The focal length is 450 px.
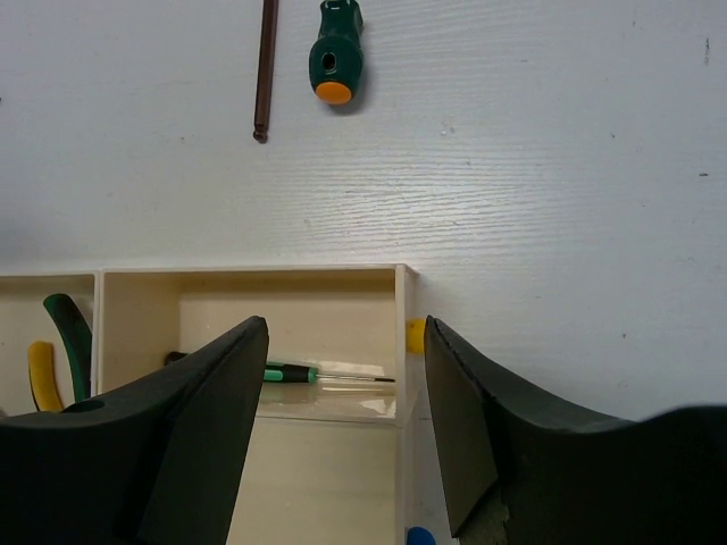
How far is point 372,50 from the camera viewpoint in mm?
287

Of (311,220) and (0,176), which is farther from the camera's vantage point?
(0,176)

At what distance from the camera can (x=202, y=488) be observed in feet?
0.303

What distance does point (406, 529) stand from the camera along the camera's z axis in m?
0.222

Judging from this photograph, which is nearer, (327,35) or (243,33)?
(327,35)

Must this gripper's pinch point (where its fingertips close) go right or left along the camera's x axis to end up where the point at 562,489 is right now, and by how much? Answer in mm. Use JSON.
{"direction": "right", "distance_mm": 31}

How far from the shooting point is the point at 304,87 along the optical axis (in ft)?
0.971

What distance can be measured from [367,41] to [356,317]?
17.9cm

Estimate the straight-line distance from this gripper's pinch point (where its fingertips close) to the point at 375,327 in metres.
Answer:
0.128

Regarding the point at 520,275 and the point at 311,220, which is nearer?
the point at 520,275

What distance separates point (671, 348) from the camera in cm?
24.3

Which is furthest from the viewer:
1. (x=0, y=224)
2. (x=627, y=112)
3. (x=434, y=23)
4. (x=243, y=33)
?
(x=0, y=224)

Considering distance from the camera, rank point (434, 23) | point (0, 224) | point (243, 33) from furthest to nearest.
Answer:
point (0, 224)
point (243, 33)
point (434, 23)

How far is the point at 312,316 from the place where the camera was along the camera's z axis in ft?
0.933

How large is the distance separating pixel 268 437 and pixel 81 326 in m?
0.148

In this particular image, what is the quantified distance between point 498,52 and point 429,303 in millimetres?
159

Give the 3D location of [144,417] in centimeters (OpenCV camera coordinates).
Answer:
(-3.4, 2.2, 6.9)

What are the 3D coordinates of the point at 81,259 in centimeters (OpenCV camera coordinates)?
(-21.1, -1.5, 33.0)

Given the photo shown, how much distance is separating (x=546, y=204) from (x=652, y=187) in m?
0.057

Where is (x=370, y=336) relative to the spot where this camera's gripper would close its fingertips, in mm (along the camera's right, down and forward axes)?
(11, 19, 127)

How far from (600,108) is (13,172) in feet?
1.391

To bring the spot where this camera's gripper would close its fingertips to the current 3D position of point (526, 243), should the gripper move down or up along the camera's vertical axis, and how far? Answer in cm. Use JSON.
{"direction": "up", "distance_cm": 3.8}

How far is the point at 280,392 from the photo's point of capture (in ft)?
0.911

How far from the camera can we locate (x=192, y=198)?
0.311m

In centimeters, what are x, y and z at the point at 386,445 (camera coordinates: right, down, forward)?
(1.4, 10.2, 27.2)

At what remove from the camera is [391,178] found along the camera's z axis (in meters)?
0.281

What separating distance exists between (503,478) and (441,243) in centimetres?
21.3
